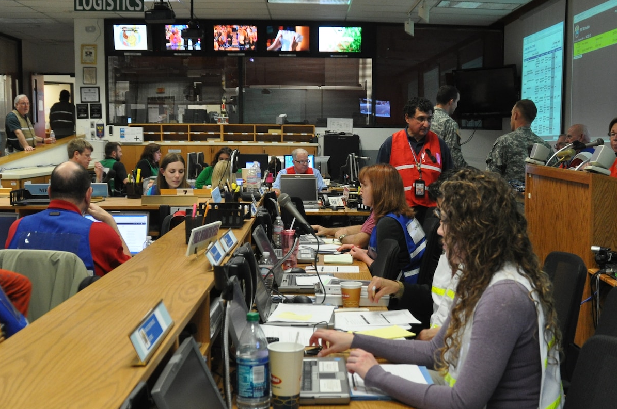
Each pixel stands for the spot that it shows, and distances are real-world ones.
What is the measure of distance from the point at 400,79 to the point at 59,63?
302 inches

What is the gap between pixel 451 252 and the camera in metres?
2.02

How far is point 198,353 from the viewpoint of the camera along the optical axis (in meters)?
1.44

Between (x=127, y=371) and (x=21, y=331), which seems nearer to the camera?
(x=127, y=371)

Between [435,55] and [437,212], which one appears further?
[435,55]

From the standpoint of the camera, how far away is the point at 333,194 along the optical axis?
7.54 m

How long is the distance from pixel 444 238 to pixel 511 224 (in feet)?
0.67

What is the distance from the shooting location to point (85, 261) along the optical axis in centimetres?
362

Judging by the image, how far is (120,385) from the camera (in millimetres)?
1104

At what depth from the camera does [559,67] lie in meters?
8.50

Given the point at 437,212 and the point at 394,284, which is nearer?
the point at 437,212

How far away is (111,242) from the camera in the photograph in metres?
3.70

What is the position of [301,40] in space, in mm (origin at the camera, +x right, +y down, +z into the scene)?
(-85, -2542, 11199)

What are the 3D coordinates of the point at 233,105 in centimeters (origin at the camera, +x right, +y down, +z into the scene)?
(-118, -157, 1156)

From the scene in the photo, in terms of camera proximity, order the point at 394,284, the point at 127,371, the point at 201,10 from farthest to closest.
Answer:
the point at 201,10 → the point at 394,284 → the point at 127,371

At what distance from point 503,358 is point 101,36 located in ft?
35.5

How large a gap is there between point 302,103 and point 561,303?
9.23 meters

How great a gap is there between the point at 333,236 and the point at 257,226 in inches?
69.7

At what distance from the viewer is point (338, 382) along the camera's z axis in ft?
6.41

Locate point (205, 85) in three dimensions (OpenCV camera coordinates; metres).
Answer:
(-1.62, -1.89, 11.60)

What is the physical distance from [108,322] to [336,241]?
358cm

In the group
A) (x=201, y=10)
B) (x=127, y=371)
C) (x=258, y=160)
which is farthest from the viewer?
(x=201, y=10)

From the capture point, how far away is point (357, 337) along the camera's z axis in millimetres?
2190
